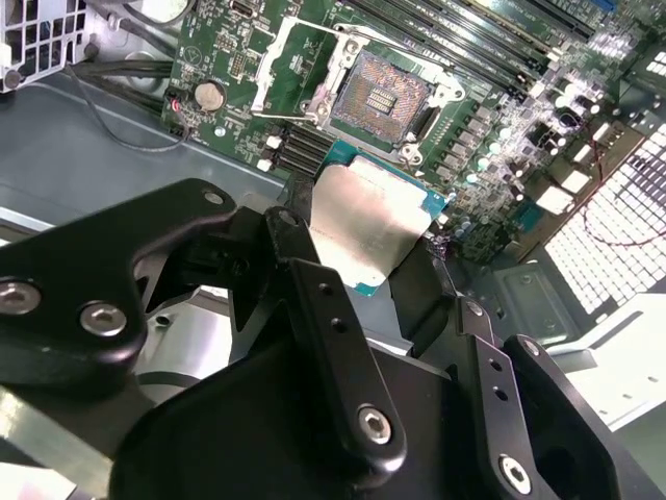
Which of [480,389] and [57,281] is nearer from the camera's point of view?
[57,281]

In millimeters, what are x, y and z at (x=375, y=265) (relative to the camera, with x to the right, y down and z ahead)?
(16, 6, 153)

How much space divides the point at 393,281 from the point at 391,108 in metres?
0.185

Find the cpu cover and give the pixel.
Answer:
[275, 54]

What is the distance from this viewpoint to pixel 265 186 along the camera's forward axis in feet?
1.055

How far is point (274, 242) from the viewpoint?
0.333 feet

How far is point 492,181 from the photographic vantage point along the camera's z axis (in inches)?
13.05

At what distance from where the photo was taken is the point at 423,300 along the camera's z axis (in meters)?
0.132

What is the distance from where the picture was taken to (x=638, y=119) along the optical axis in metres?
0.274

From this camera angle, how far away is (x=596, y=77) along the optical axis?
283 mm

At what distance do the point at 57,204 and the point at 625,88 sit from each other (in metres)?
0.360

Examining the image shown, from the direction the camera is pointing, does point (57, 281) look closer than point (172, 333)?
Yes

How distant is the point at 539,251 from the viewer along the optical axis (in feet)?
1.067

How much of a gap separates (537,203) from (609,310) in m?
0.095

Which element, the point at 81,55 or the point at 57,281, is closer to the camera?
the point at 57,281

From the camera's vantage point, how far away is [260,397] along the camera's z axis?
6.8 cm

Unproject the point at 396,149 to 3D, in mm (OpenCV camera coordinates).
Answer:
(50, -75, 316)

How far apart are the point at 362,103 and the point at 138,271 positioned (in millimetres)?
250
